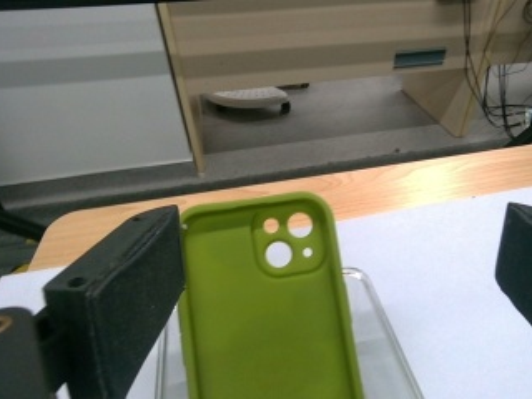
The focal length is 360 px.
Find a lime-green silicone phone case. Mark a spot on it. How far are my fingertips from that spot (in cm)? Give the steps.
Where the fingertips would meet: pixel (336, 219), depth ≈ 11.2 cm
Lime-green silicone phone case: pixel (261, 306), depth ≈ 17.1 cm
Ahead = object depth - fingertip depth = 17.1 - 11.2 = 5.9 cm
Right of the fingertips ≈ -3.0 cm
Down from the fingertips ≈ 4.5 cm
Straight-line distance = √(ahead² + right² + down²) = √(5.9² + (-3.0)² + 4.5²) = 8.0 cm
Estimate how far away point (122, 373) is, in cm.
6.4
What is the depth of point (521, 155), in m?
0.433
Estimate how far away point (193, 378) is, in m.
0.153
